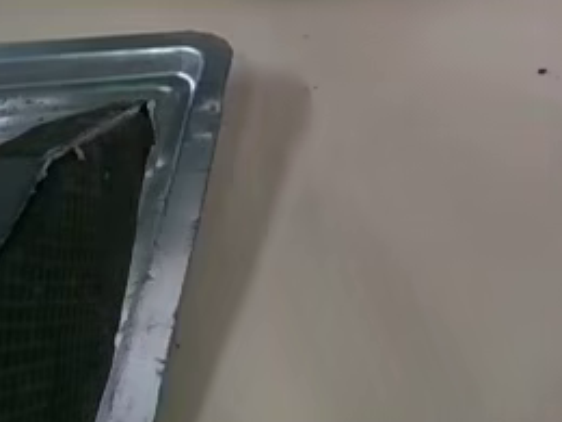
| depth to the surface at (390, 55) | 25.9 centimeters. |
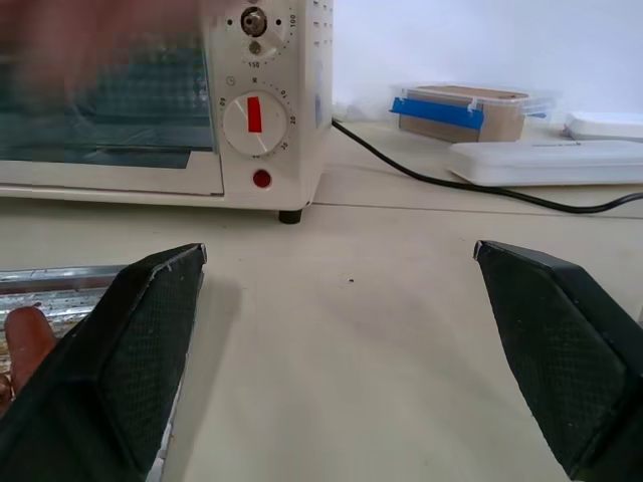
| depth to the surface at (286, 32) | 24.1 centimeters. |
